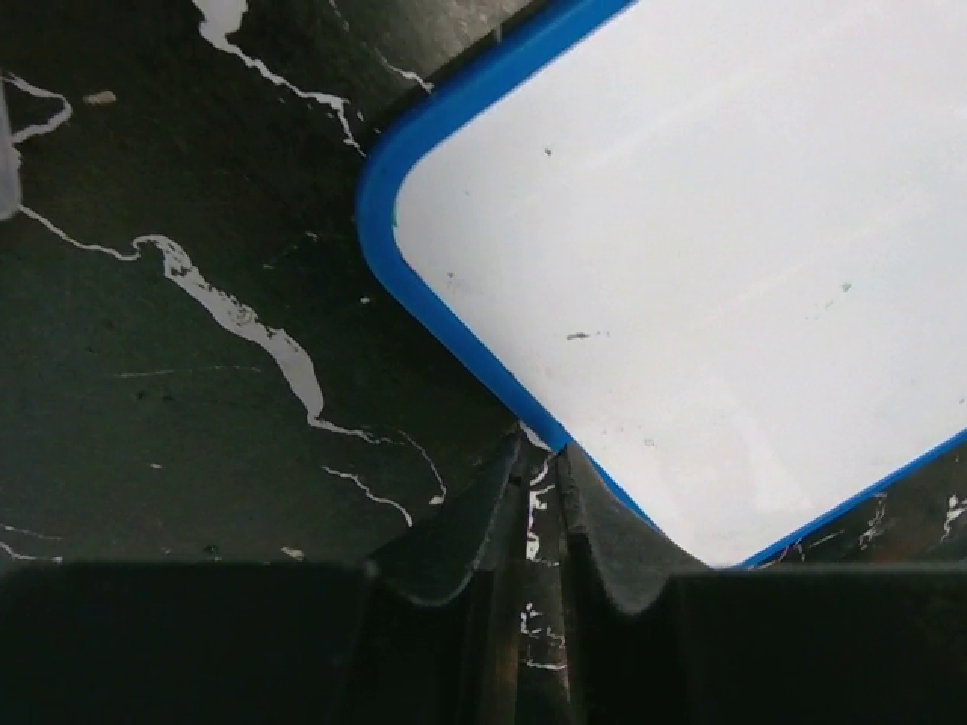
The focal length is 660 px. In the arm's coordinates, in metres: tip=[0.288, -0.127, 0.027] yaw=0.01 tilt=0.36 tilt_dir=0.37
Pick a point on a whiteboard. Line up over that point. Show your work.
Whiteboard: at (771, 227)
Going straight down, the gripper lands at: (529, 426)
Offset right in the image ≈ 0.054 m
Offset up in the image ≈ 0.043 m
Image right, in the arm's axes = (cos(yaw), sin(yaw)) = (cos(0.01), sin(0.01)) = (1.000, 0.010)
Image up, in the arm's axes = (-sin(yaw), cos(yaw)) = (-0.010, 1.000)
Move = offset right × image right + offset up × image up = 0.054 × (1.000, 0.010) + 0.043 × (-0.010, 1.000) = (0.054, 0.044) m
New position = tip + move = (0.288, -0.127) + (0.054, 0.044) = (0.342, -0.083) m
Distance to move = √(0.054² + 0.044²) = 0.070 m
Lined up to begin with (within 0.02 m)? 0.070 ≥ 0.02, so no
